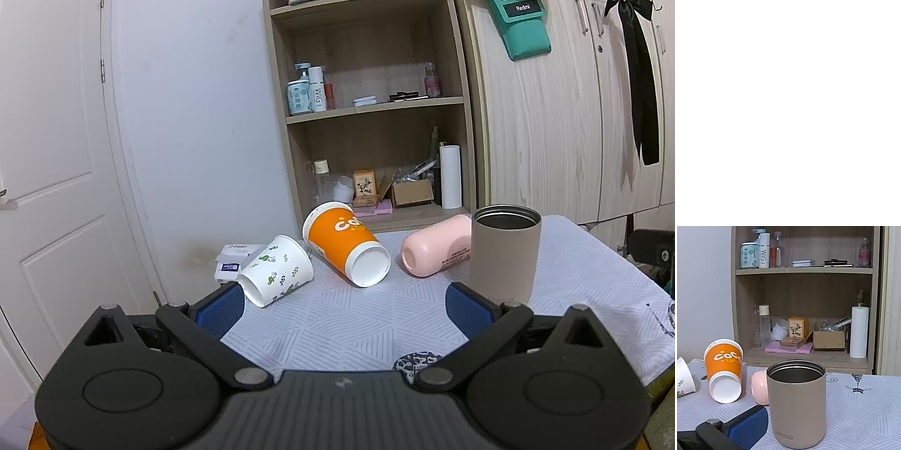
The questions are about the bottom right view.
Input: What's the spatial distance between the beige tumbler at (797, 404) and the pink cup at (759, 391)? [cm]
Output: Straight line: 13.5 cm.
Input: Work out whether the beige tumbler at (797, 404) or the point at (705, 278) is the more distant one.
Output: The point at (705, 278) is further.
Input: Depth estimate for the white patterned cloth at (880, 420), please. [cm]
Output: Its depth is about 36.2 cm.
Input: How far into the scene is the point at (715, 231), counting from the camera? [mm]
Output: I'd estimate 1208 mm.
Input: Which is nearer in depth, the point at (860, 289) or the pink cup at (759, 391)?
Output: The pink cup at (759, 391) is in front.
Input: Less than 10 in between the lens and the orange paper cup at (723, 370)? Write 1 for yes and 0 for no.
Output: 0
